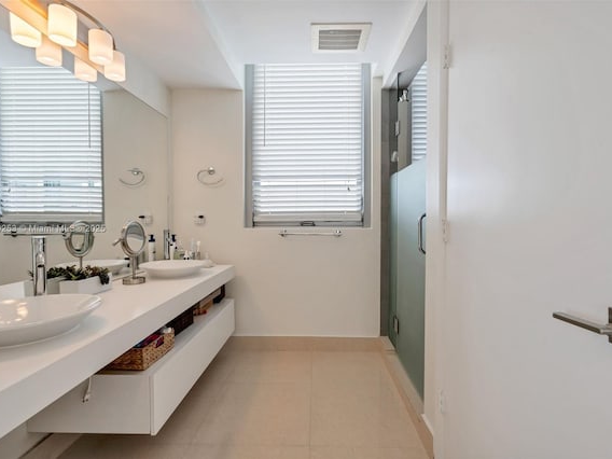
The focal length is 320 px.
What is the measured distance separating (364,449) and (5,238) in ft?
6.16

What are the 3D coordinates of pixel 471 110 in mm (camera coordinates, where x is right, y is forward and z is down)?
(596, 1122, -428)

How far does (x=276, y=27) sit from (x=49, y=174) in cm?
156

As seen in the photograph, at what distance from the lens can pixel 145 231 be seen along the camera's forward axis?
2.39 m

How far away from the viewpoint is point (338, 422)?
1.77 meters

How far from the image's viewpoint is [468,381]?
3.76 feet

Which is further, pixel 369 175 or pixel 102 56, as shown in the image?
pixel 369 175

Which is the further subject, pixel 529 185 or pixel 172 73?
pixel 172 73

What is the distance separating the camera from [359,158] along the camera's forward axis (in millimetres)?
2820

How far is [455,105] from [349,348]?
6.98 ft

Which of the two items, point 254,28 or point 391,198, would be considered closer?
point 254,28

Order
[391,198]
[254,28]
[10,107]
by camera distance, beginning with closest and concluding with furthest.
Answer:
[10,107]
[254,28]
[391,198]

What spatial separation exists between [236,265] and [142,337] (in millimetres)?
1463

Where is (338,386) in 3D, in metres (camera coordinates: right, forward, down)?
(0.23, 2.15, 1.07)

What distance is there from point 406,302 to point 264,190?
1545 millimetres

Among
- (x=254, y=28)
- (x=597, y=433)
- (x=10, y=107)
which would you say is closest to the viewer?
(x=597, y=433)

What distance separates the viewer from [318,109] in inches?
111

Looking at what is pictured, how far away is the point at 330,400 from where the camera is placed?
1986 millimetres

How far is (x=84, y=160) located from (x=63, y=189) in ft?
0.74

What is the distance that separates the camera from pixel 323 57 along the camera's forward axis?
8.05 ft

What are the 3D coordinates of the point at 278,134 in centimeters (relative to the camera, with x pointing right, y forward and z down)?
(-24, 284, -86)

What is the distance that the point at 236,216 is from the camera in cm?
273

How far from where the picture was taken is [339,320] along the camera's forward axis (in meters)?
2.73
